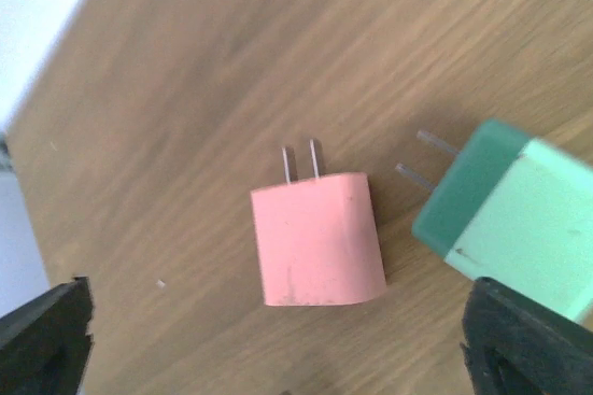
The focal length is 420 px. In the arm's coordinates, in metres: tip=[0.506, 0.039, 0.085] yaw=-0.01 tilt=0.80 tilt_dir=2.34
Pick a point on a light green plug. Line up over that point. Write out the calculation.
Light green plug: at (527, 216)
Spot straight below the gripper: (370, 272)
Error right in the image ≈ 0.047 m
Error up in the image ≈ 0.019 m
Image right, in the arm's axes = (cos(yaw), sin(yaw)) = (cos(-0.01), sin(-0.01)) = (1.000, -0.010)
Image up, in the arm's axes = (-sin(yaw), cos(yaw)) = (0.010, 1.000)
Move = error right × image right + error up × image up = 0.047 × (1.000, -0.010) + 0.019 × (0.010, 1.000) = (0.047, 0.019) m
Goal = tip + move = (0.506, 0.039) + (0.047, 0.019) = (0.553, 0.058) m
Distance to move = √(0.047² + 0.019²) = 0.051 m
Lined up to begin with (within 0.02 m)? 0.051 ≥ 0.02, so no
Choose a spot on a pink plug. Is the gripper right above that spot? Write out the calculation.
Pink plug: at (315, 240)
Spot straight below the gripper: (370, 272)
Error right in the image ≈ -0.016 m
Error up in the image ≈ 0.011 m
Image right, in the arm's axes = (cos(yaw), sin(yaw)) = (cos(-0.01), sin(-0.01)) = (1.000, -0.010)
Image up, in the arm's axes = (-sin(yaw), cos(yaw)) = (0.010, 1.000)
Move = error right × image right + error up × image up = -0.016 × (1.000, -0.010) + 0.011 × (0.010, 1.000) = (-0.016, 0.011) m
Goal = tip + move = (0.506, 0.039) + (-0.016, 0.011) = (0.490, 0.050) m
Distance to move = √((-0.016)² + 0.011²) = 0.019 m
Lined up (within 0.02 m)? 0.019 < 0.02, so yes
